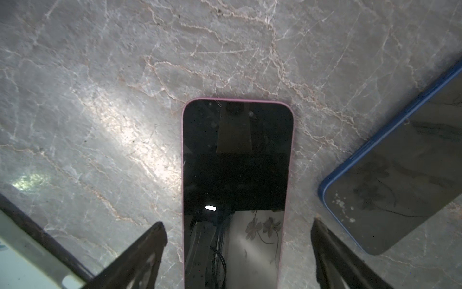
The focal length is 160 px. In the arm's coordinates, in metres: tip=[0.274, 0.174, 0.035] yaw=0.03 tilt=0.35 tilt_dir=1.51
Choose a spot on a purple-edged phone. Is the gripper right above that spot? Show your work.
Purple-edged phone: at (237, 175)
Spot straight below the gripper: (234, 212)
Gap right in the image ≈ 0.003 m
Gap up in the image ≈ 0.025 m
Image right, in the arm's axes = (cos(yaw), sin(yaw)) = (cos(0.03), sin(0.03)) = (1.000, 0.030)
Image up, in the arm's axes = (-sin(yaw), cos(yaw)) = (-0.030, 1.000)
Move = gap right × image right + gap up × image up = 0.003 × (1.000, 0.030) + 0.025 × (-0.030, 1.000) = (0.002, 0.025) m
New position = tip + move = (0.274, 0.174) + (0.002, 0.025) = (0.276, 0.199) m
Distance to move = √(0.002² + 0.025²) = 0.025 m
Lined up (within 0.02 m)? 0.025 ≥ 0.02, so no
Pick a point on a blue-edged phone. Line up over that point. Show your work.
Blue-edged phone: at (400, 187)
Spot straight below the gripper: (234, 212)
Gap right in the image ≈ 0.117 m
Gap up in the image ≈ 0.014 m
Image right, in the arm's axes = (cos(yaw), sin(yaw)) = (cos(0.03), sin(0.03)) = (1.000, 0.030)
Image up, in the arm's axes = (-sin(yaw), cos(yaw)) = (-0.030, 1.000)
Move = gap right × image right + gap up × image up = 0.117 × (1.000, 0.030) + 0.014 × (-0.030, 1.000) = (0.117, 0.018) m
New position = tip + move = (0.274, 0.174) + (0.117, 0.018) = (0.391, 0.192) m
Distance to move = √(0.117² + 0.018²) = 0.118 m
Lined up to begin with (within 0.02 m)? 0.118 ≥ 0.02, so no
